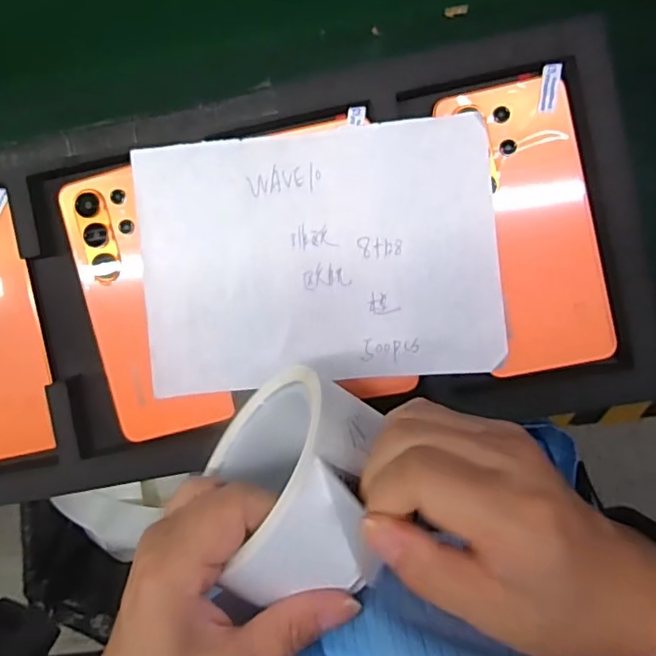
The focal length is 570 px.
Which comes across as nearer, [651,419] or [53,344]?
[53,344]

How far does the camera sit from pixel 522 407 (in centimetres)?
34.9

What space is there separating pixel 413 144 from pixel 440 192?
0.106 feet

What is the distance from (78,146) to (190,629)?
269 mm

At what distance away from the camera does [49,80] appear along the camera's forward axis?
55.6 centimetres

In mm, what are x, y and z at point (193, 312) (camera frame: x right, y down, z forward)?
(-83, -11, 339)

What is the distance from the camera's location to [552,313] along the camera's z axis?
349mm

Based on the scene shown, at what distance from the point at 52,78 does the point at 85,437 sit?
16.10 inches

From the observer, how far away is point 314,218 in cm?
33.5

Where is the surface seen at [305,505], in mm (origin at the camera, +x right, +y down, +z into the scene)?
(-10, 67, 228)

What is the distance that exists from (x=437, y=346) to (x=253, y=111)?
6.97 inches

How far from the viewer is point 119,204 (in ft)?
1.131

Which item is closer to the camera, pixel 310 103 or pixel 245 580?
pixel 245 580

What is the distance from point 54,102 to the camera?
1.847 ft

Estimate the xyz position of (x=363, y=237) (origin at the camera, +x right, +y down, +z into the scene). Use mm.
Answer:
(20, -56, 335)

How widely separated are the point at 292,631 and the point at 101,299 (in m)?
0.225

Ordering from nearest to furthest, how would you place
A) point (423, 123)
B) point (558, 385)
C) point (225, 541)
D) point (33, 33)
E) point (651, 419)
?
point (225, 541) < point (423, 123) < point (558, 385) < point (33, 33) < point (651, 419)

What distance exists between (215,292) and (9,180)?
0.148 metres

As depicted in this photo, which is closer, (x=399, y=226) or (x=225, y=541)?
(x=225, y=541)

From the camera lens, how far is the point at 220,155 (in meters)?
0.328

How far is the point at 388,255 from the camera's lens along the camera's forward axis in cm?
33.6

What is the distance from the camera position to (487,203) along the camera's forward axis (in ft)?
1.055

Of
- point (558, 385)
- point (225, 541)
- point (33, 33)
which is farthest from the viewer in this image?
point (33, 33)
